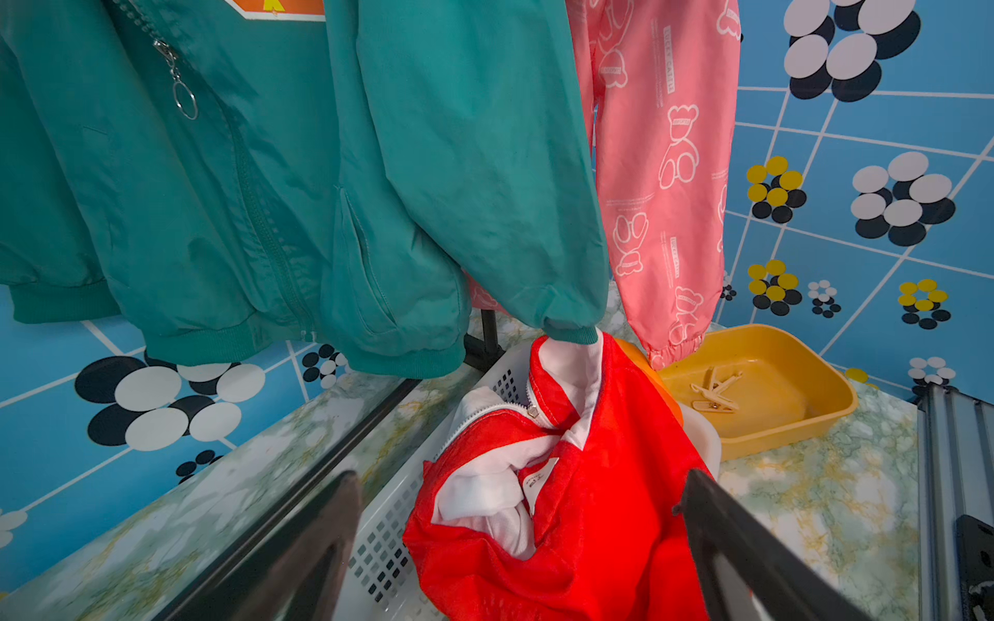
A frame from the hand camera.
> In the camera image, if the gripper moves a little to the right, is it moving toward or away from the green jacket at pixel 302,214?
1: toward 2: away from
2
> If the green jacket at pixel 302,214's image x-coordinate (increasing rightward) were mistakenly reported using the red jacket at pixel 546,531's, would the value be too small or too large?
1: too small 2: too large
2
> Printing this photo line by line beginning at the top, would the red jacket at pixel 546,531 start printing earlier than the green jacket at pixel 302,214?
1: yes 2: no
2
